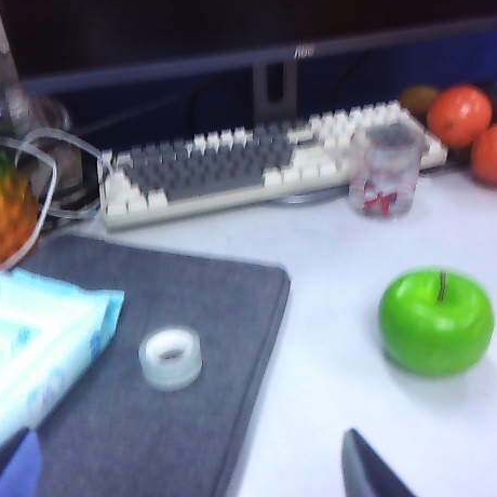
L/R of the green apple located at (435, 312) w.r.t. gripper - Right.
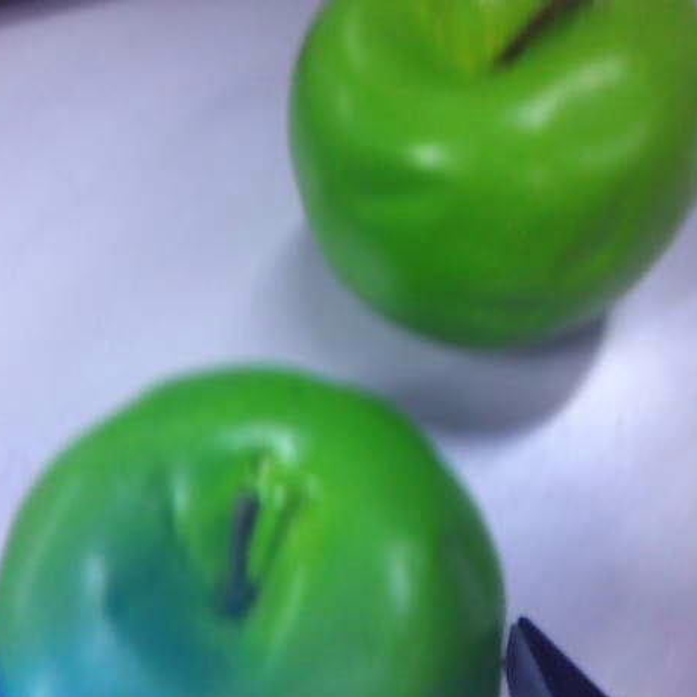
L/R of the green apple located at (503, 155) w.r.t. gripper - Right.
